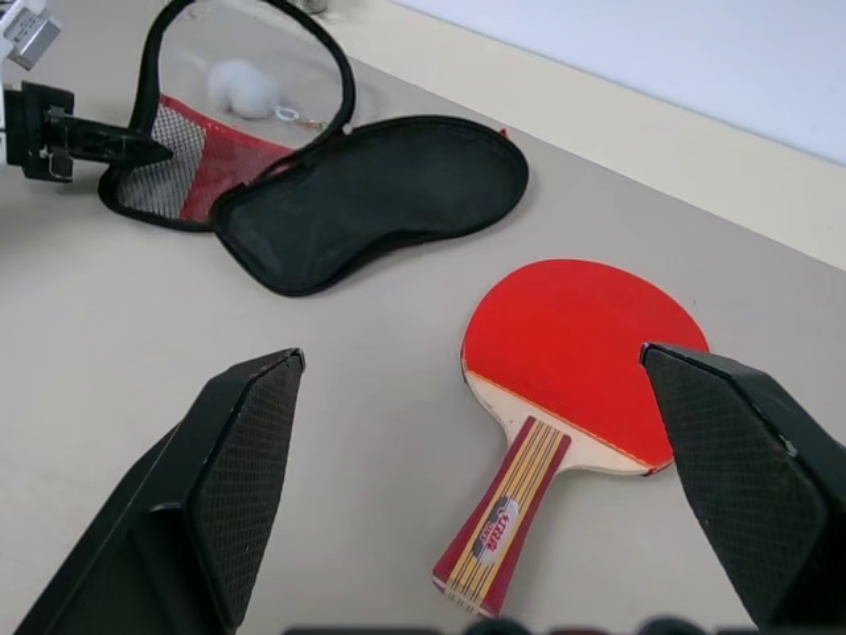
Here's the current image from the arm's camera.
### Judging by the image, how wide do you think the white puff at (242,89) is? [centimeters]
~6 centimeters

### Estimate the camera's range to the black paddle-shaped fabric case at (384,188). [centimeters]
~42 centimeters

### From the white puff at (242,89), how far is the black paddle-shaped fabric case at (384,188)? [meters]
~0.17 meters

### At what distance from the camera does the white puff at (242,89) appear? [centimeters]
~47 centimeters

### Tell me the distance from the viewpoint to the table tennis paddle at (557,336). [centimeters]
~33 centimeters

